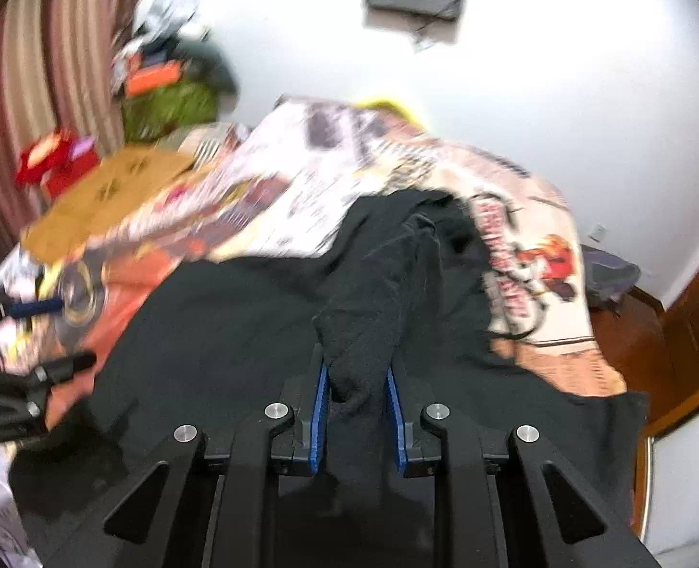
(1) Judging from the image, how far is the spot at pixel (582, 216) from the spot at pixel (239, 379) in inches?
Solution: 66.1 inches.
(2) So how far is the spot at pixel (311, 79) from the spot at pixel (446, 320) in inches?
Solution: 56.2 inches.
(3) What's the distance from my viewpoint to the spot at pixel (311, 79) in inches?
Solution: 47.7 inches.
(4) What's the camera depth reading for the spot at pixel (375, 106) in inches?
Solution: 48.5 inches.
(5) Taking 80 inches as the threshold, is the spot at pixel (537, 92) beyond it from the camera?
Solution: No.
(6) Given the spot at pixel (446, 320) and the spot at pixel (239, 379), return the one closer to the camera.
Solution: The spot at pixel (239, 379).
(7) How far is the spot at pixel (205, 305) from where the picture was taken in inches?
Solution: 11.4 inches.
